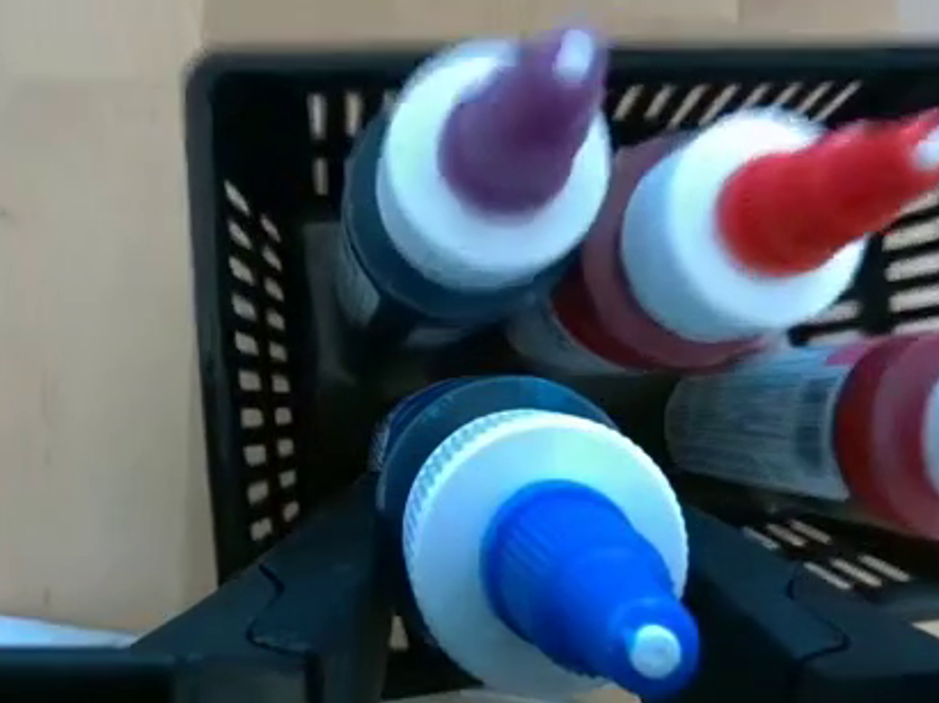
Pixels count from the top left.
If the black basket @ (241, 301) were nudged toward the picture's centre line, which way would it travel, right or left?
right

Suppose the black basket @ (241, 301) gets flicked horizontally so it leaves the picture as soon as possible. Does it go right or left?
left

